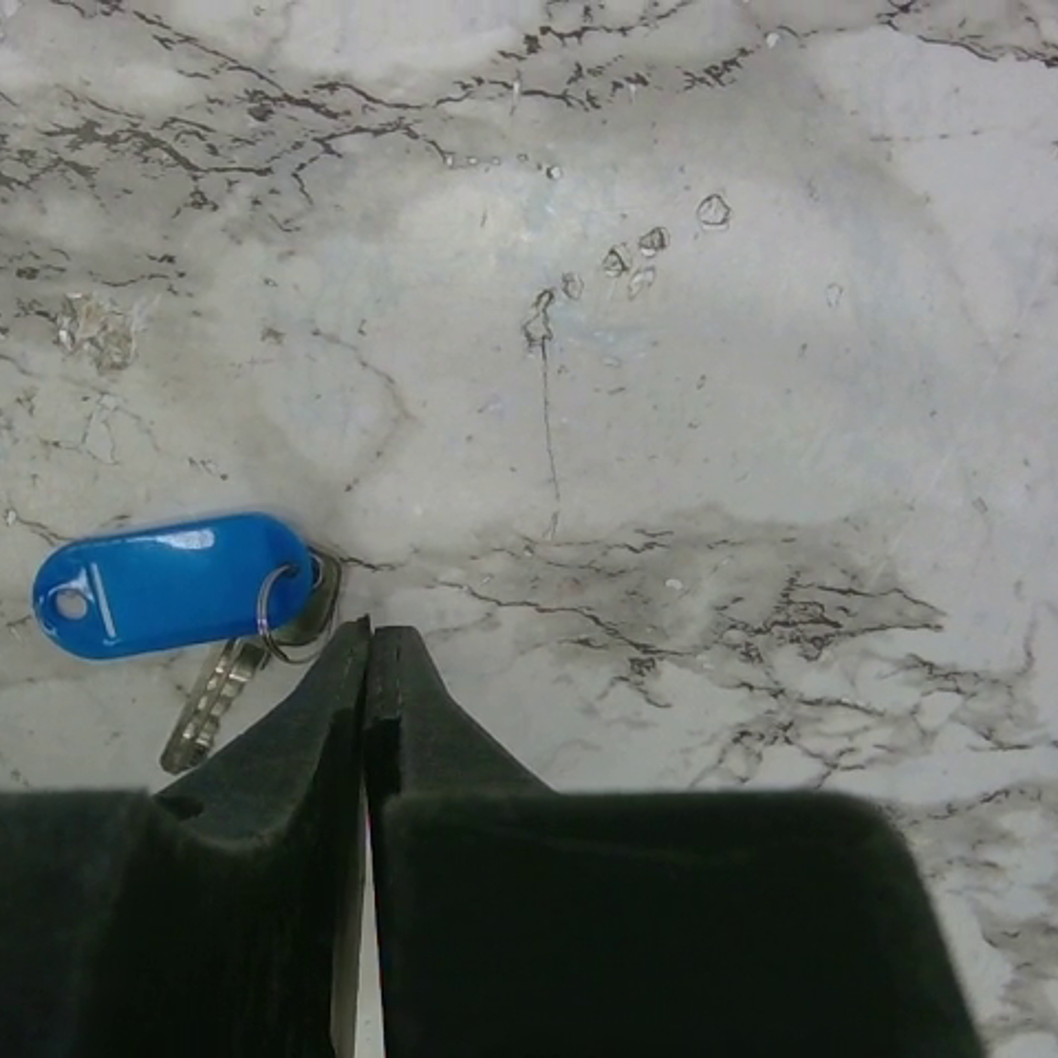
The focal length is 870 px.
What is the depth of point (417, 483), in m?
0.16
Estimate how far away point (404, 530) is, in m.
0.16
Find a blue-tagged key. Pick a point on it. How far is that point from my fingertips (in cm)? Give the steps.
Where the fingertips would meet: at (374, 639), depth ≈ 14.9 cm
Blue-tagged key: at (217, 578), depth ≈ 15.1 cm
Ahead = object depth - fingertip depth = 15.1 - 14.9 = 0.2 cm
Right of the fingertips ≈ -2.7 cm
Down from the fingertips ≈ -1.0 cm
Straight-line distance = sqrt(ahead^2 + right^2 + down^2) = sqrt(0.2^2 + (-2.7)^2 + (-1.0)^2) = 2.9 cm
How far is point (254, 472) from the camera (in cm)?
15.1
